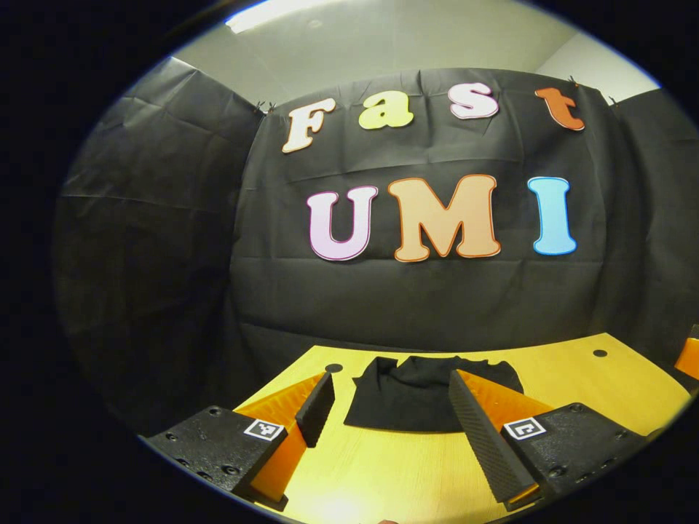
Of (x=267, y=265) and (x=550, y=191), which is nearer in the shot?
(x=550, y=191)

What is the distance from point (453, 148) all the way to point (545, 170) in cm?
31.8

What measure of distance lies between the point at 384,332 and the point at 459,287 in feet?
0.991

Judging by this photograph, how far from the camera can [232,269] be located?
98.6cm

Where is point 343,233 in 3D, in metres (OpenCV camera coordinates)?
(-0.023, -0.111, 0.804)

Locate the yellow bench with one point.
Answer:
[394, 473]

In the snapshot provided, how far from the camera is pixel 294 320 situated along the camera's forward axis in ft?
2.825

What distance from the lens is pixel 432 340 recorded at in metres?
0.678

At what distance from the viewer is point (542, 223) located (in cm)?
50.9

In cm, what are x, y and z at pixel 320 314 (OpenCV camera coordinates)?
(-10.9, 21.3, 81.9)

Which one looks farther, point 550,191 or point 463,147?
point 463,147

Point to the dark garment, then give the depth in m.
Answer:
[416, 397], 0.390 m

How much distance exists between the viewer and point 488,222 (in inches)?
23.15

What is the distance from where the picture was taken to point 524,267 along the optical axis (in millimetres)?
548

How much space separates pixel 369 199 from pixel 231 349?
3.099 ft

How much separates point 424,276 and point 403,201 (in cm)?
27.6

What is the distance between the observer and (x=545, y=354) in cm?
41.7

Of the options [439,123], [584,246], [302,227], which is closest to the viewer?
[584,246]

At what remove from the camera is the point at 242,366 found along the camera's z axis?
0.940m
